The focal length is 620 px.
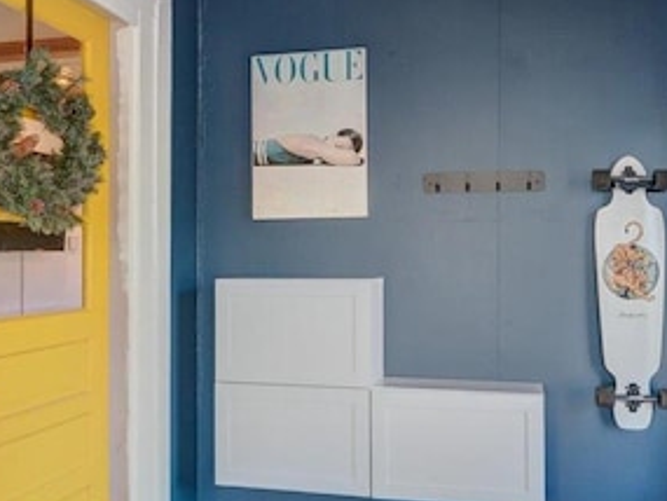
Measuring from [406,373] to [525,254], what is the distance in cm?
63

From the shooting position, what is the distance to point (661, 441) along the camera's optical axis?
2.09 m

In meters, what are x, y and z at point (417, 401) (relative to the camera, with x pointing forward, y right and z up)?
(2.14, 0.30, -0.53)

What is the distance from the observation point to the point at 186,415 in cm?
248

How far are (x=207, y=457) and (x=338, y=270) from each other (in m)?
0.92

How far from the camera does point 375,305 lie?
227cm

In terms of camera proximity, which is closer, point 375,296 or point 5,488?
point 5,488

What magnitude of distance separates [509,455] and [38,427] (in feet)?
4.97

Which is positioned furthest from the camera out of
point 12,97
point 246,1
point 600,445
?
point 246,1

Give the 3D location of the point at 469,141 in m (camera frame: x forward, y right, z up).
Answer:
(2.30, 0.52, 0.40)

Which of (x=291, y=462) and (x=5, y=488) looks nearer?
(x=5, y=488)

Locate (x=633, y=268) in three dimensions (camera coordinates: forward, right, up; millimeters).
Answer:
(2094, 1051, -63)

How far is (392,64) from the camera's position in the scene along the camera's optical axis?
237 cm

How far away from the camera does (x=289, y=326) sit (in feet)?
7.45

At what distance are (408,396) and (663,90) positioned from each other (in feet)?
4.60

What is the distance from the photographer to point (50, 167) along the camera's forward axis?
1.90 m

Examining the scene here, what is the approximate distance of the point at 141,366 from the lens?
226 cm

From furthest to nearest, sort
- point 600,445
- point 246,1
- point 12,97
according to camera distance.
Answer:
point 246,1 > point 600,445 > point 12,97

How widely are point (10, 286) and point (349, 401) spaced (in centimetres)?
113

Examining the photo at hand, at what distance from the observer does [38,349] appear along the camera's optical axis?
6.57ft

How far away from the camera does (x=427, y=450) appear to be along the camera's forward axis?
2.13 m

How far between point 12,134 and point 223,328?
944 millimetres

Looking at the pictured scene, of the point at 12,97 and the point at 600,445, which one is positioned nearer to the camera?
the point at 12,97
